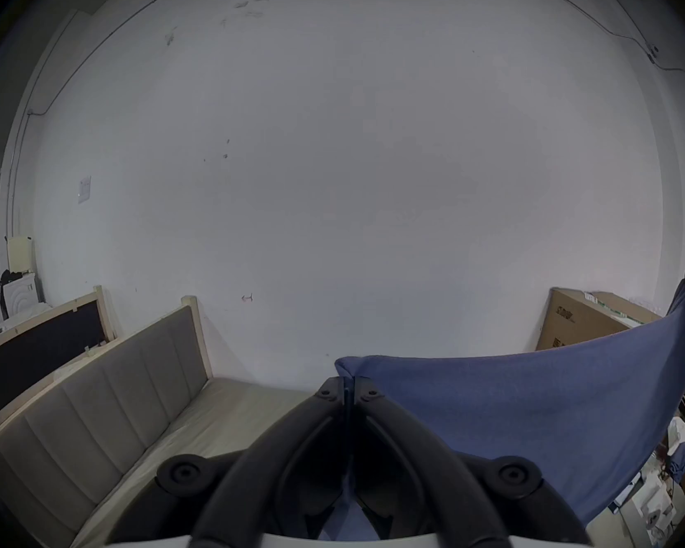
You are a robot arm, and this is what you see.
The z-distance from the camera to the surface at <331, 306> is 831 millimeters.
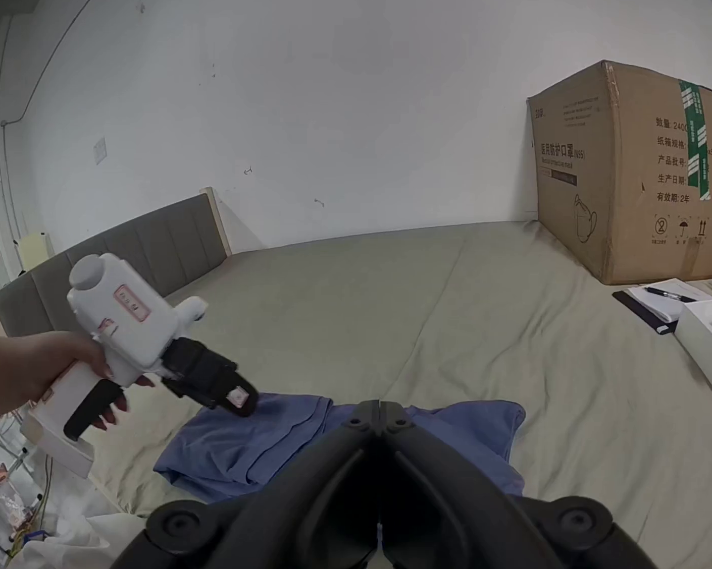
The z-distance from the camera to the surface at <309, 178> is 1203 millimeters.
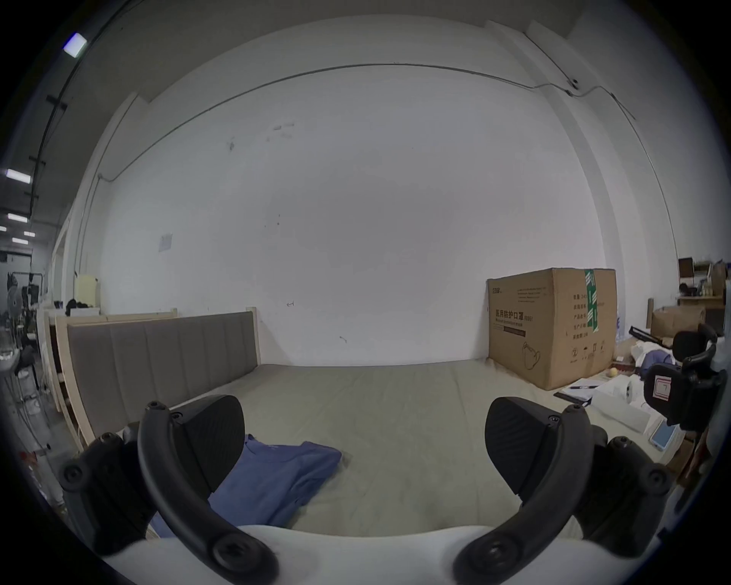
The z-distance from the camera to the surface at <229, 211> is 1365 millimeters.
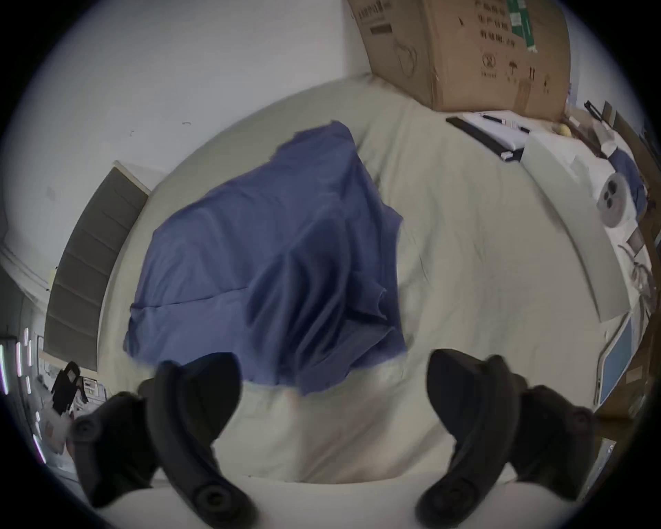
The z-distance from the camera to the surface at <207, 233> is 298 millimeters.
